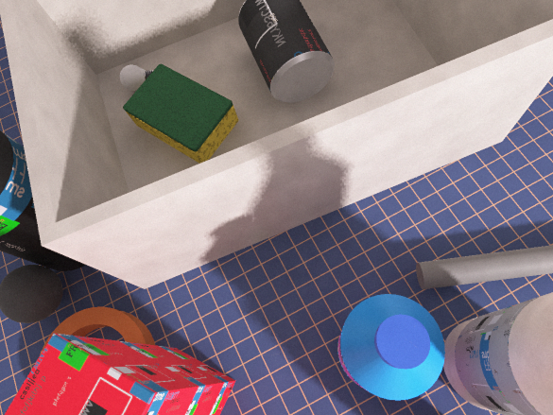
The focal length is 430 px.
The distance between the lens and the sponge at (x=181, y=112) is 45.6 centimetres.
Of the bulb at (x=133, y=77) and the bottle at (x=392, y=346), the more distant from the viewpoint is the bulb.
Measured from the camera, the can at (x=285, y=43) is 42.9 centimetres away.
